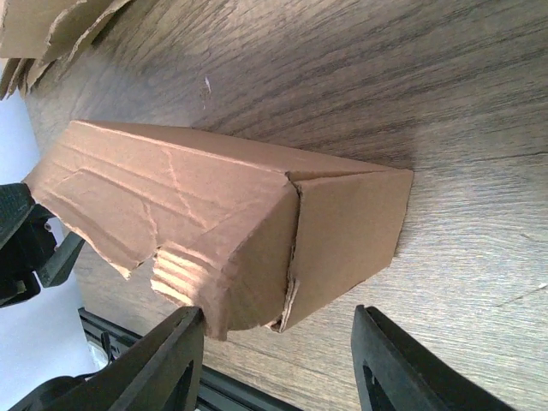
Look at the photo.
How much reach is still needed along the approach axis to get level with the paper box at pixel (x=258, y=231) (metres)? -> 0.008 m
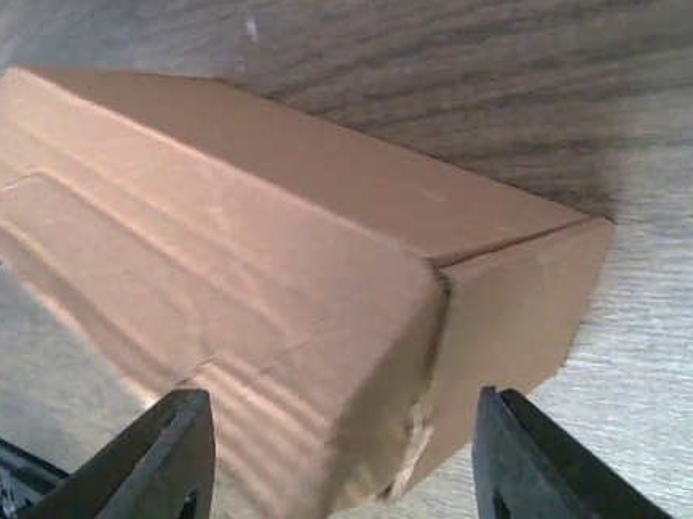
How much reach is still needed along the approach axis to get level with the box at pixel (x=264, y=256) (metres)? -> 0.039 m
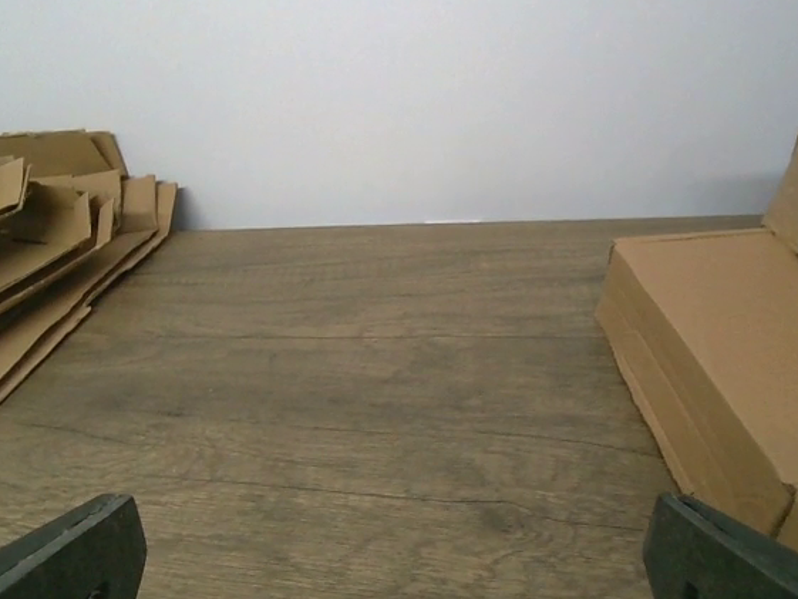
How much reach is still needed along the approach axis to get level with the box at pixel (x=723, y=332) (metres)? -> 0.151 m
